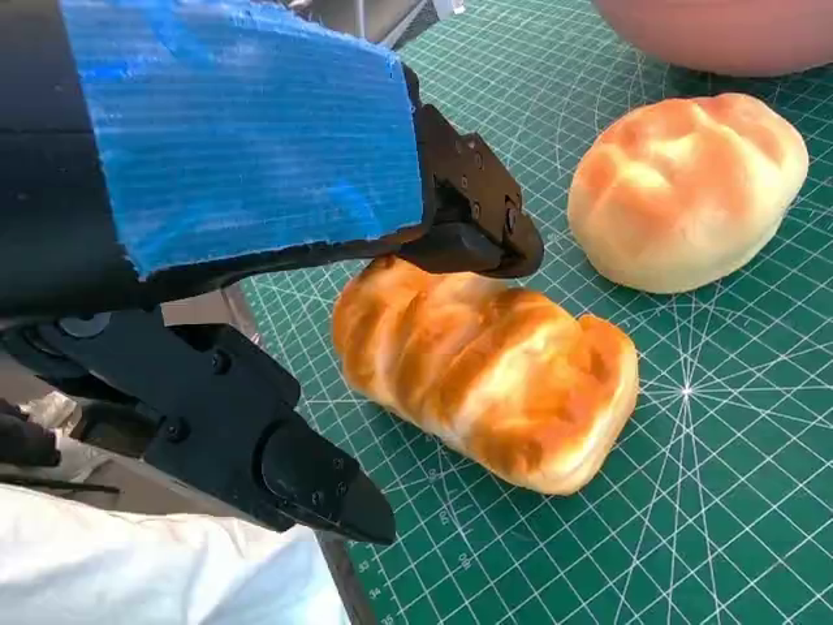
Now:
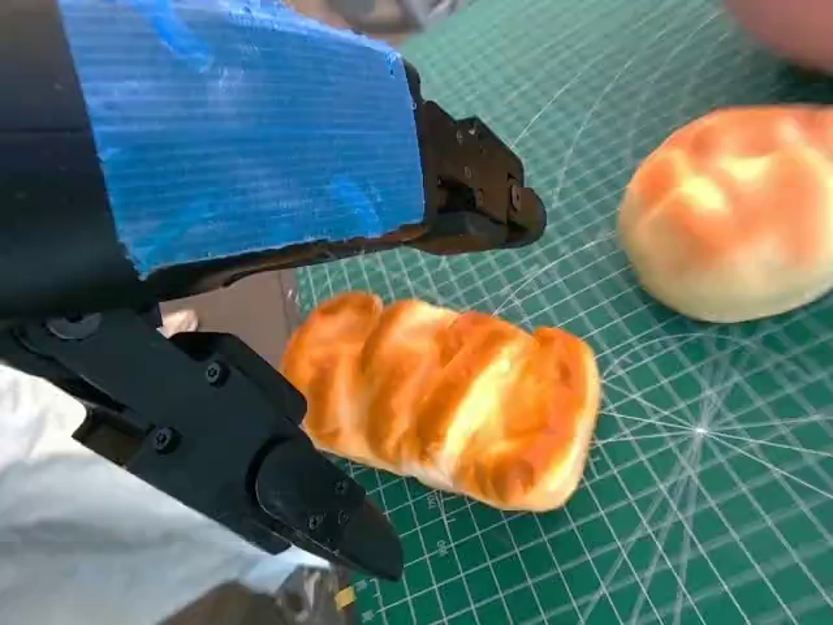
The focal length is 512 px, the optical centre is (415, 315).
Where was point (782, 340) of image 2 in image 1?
[737, 296]
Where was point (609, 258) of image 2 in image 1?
[566, 254]
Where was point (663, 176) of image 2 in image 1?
[603, 167]
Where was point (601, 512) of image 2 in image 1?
[614, 487]
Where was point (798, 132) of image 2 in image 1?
[706, 114]
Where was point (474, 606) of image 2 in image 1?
[512, 611]
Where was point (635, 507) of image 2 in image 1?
[645, 474]
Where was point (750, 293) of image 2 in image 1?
[701, 257]
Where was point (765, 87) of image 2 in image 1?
[663, 94]
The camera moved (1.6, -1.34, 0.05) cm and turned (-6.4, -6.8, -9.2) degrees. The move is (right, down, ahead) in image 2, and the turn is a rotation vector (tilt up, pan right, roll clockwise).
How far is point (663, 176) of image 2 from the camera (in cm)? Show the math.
Match in image 1: (603, 167)
Lens distortion: small
With the camera's turn undone = (603, 167) rotated by (6.4, 6.8, 9.2) degrees = (713, 133)
Shift in x = 713 − 663 = 50 px
Pixels from centre = 713 − 415 = 298 px
Depth = (focal length × move right − pixels from centre × move ahead) ÷ shift = (512 × 1.6 − 298 × 0.05) ÷ 50 = (819.2 − 14.9) ÷ 50 = 804.3 ÷ 50 = 16.1 cm
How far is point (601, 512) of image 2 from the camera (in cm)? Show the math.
Match in image 1: (614, 487)
Lens distortion: small
With the camera's turn undone = (614, 487) rotated by (6.4, 6.8, 9.2) degrees = (652, 467)
Shift in x = 652 − 601 = 51 px
Pixels from centre = 652 − 415 = 237 px
Depth = (focal length × move right − pixels from centre × move ahead) ÷ shift = (512 × 1.6 − 237 × 0.05) ÷ 51 = (819.2 − 11.85) ÷ 51 = 807.35 ÷ 51 = 15.8 cm
